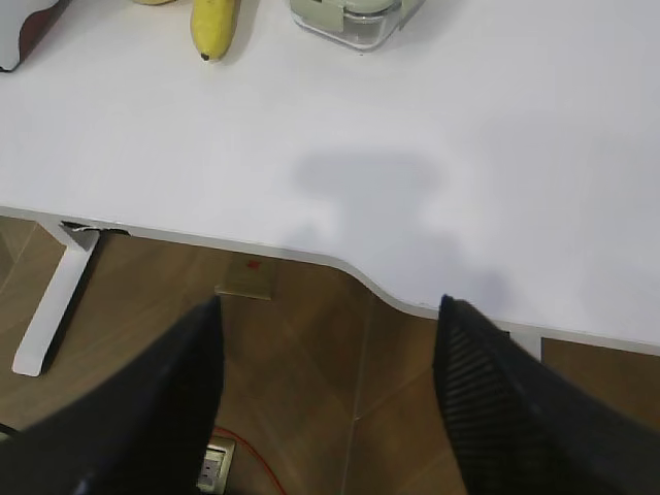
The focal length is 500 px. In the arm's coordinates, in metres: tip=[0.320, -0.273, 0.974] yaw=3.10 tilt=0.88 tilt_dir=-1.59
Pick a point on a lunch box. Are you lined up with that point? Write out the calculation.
Lunch box: at (356, 19)
Where the gripper would land if it went straight down: (331, 459)
Gap right in the image ~ 0.021 m
Gap up in the image ~ 0.262 m
Image right, in the arm's axes = (cos(yaw), sin(yaw)) = (cos(3.10), sin(3.10)) = (-0.999, 0.042)
Image up, in the arm's axes = (-sin(yaw), cos(yaw)) = (-0.042, -0.999)
Move = gap right * image right + gap up * image up = 0.021 * (-0.999, 0.042) + 0.262 * (-0.042, -0.999) = (-0.032, -0.261) m
Goal = tip + move = (0.320, -0.273) + (-0.032, -0.261) = (0.288, -0.534) m
Length of the move = sqrt((-0.032)**2 + (-0.261)**2) = 0.263 m
Lined up (within 0.02 m)? 0.263 >= 0.02, so no
